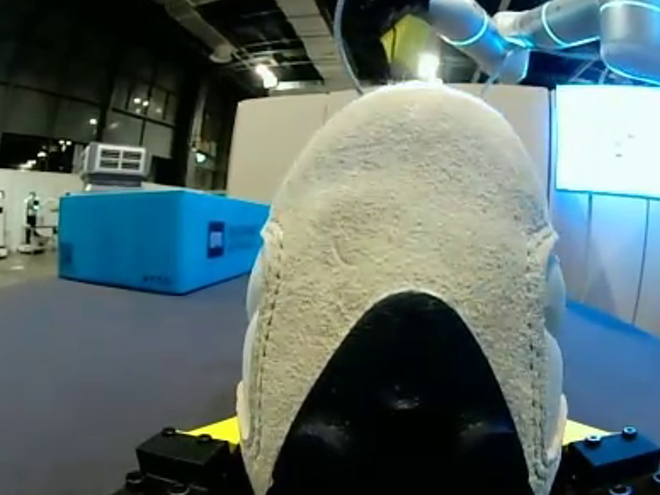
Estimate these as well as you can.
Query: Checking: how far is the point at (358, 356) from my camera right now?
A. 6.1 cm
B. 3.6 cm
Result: A
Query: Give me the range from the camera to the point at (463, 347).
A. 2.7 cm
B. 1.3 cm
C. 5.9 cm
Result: C
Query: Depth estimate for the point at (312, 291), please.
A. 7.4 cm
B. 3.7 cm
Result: A
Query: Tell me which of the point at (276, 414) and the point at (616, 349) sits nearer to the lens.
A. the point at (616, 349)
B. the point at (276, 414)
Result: B
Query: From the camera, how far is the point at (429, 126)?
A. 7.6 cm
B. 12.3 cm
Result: A
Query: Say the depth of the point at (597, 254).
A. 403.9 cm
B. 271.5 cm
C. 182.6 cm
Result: C
